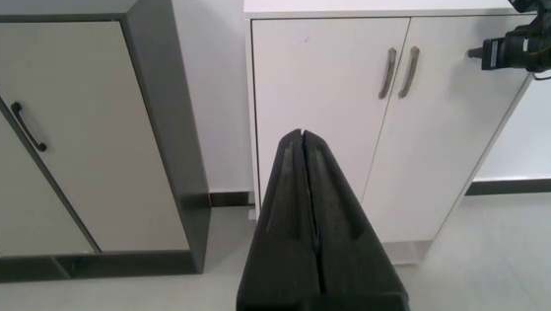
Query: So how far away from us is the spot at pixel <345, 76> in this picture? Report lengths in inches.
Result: 23.8 in.
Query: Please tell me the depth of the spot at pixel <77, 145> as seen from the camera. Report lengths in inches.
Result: 26.7 in.
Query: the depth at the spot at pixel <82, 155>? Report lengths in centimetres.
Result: 69.9 cm.
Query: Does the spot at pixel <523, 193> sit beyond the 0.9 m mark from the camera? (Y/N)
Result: Y.
